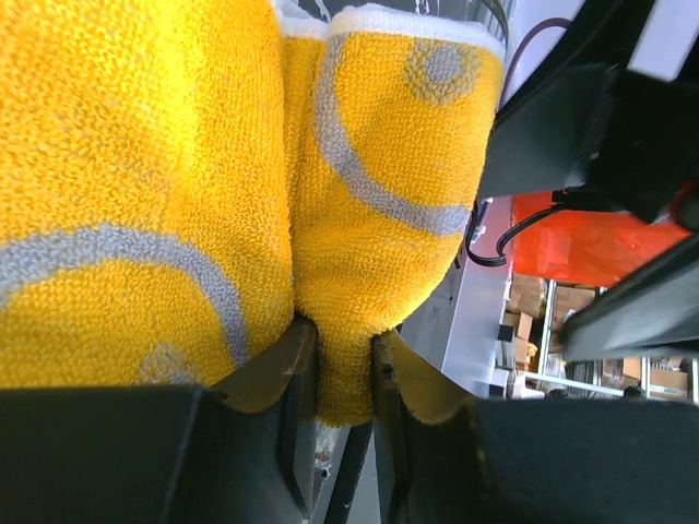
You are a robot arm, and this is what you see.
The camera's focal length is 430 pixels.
point [226, 292] distance from lens (millimeters): 110
depth reading for point [518, 381] (millimeters): 920
point [473, 359] farther than point [359, 383] by (millimeters): 398
farther of point [600, 71] and point [62, 261]: point [600, 71]
depth of point [568, 168] (millimeters): 186
point [62, 261] / point [518, 381] distance (millimeters): 976
